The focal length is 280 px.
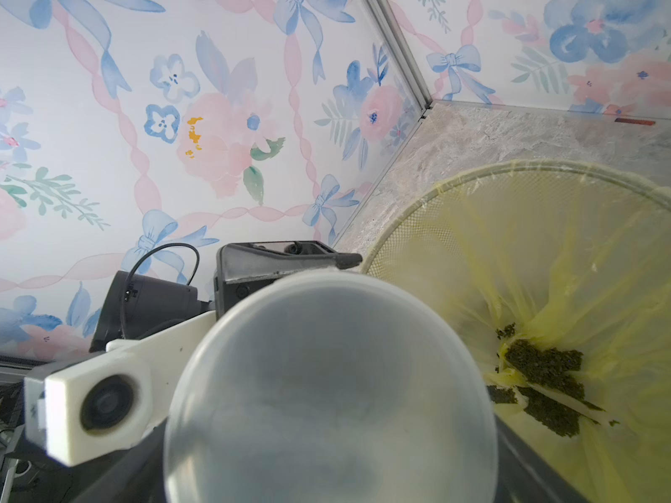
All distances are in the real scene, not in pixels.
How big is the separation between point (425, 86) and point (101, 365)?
33.45 inches

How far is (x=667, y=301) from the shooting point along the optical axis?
0.190 meters

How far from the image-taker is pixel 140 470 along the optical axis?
0.214 ft

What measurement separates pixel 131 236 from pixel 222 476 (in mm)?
607

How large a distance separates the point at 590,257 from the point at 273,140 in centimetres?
58.2

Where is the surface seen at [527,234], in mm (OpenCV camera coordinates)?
(184, -16, 268)

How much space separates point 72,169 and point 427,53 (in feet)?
2.421

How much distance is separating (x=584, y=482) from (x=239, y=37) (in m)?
0.771

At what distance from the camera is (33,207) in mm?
462

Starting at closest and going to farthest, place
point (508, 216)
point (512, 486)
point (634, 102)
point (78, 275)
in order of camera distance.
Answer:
point (512, 486) → point (508, 216) → point (634, 102) → point (78, 275)

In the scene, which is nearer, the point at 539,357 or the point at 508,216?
the point at 508,216

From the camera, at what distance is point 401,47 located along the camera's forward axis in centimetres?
67.8

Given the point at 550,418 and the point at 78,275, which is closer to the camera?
the point at 550,418

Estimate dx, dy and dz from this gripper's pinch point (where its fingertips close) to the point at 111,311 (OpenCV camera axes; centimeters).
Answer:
(-15.2, -1.3, 9.6)

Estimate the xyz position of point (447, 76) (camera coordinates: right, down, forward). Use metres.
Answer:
(0.269, -0.392, 0.672)

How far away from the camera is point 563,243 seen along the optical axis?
249 millimetres

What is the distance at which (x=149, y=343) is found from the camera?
0.136 metres

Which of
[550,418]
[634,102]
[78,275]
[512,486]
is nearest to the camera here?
[512,486]

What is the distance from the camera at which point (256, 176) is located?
642 millimetres

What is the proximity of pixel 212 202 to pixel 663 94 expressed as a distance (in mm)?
790

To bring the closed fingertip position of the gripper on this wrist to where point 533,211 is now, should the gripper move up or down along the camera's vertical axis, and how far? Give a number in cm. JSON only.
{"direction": "up", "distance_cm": 8.4}

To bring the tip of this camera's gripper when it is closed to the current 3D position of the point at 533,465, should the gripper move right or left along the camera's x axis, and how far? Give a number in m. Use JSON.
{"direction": "right", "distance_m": 0.044}

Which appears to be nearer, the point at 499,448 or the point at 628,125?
the point at 499,448

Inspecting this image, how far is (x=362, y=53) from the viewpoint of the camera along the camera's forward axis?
0.662 meters

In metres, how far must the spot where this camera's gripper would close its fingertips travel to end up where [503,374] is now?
0.384

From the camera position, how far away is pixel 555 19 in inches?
17.02

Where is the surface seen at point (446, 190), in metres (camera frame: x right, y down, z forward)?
(0.114, -0.059, 0.289)
